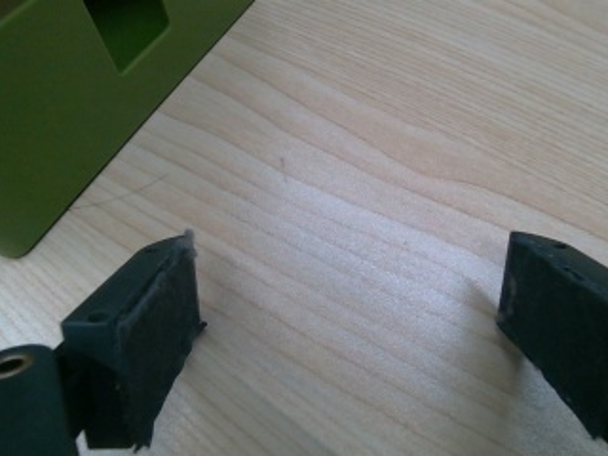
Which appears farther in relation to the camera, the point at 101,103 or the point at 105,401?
the point at 101,103

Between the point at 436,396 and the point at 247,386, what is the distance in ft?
0.17

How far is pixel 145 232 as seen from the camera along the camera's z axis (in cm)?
14.1

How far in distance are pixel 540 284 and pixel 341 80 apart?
0.12 metres

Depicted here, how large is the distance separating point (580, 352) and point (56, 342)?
5.23 inches

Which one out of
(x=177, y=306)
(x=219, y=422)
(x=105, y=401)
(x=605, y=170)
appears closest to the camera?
(x=105, y=401)

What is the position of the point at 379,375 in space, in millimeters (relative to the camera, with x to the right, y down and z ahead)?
(21, 42, 116)

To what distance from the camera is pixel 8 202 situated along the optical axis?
4.88 inches

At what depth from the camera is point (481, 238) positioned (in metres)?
0.14

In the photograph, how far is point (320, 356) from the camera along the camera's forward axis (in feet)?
0.39

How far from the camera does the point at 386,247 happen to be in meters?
0.14

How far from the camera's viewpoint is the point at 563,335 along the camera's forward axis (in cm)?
7.4

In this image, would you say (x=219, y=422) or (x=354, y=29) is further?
(x=354, y=29)

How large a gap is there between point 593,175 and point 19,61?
187 millimetres

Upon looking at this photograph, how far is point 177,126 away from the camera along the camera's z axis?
162 mm

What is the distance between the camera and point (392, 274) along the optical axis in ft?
0.43

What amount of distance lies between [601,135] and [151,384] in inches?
6.94

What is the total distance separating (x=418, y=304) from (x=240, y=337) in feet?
0.18

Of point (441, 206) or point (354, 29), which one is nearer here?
point (441, 206)

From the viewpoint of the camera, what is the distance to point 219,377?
0.385ft

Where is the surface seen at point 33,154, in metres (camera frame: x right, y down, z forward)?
(-0.081, -0.022, 0.125)

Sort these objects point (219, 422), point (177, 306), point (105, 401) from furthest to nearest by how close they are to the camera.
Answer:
point (219, 422) → point (177, 306) → point (105, 401)

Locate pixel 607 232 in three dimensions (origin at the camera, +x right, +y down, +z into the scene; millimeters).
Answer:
(102, 2, 136)
